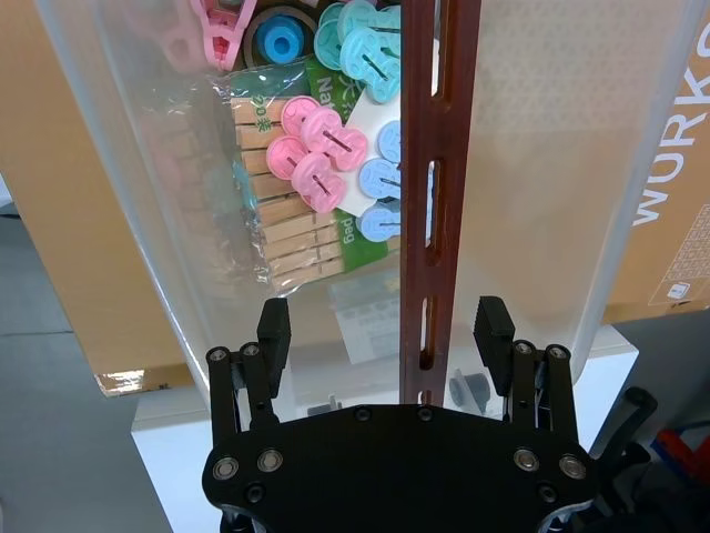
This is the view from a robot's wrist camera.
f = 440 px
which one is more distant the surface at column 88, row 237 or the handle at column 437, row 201 the surface at column 88, row 237
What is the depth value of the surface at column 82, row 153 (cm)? about 27.8 centimetres
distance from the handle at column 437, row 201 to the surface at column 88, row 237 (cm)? about 27.5 centimetres
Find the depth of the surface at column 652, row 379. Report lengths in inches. about 58.9 inches
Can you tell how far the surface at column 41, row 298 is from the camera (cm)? about 88.2 centimetres
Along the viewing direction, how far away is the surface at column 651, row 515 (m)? about 1.161 metres
